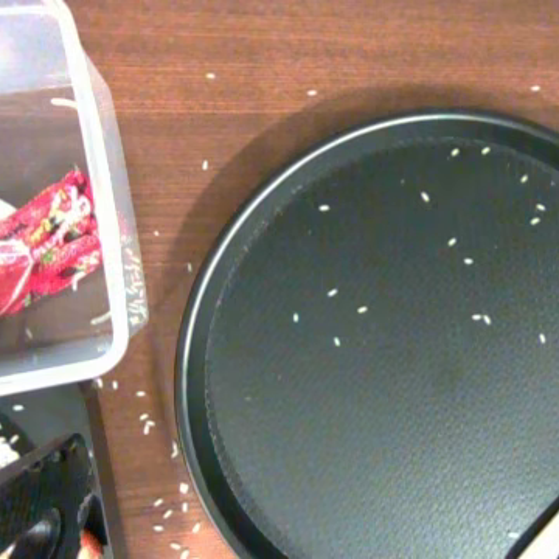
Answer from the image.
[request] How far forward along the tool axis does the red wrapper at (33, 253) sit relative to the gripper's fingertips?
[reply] 21.6 centimetres
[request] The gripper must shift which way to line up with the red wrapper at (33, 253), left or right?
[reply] Left
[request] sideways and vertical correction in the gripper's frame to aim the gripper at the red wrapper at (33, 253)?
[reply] 19.0 centimetres left, 5.0 centimetres down
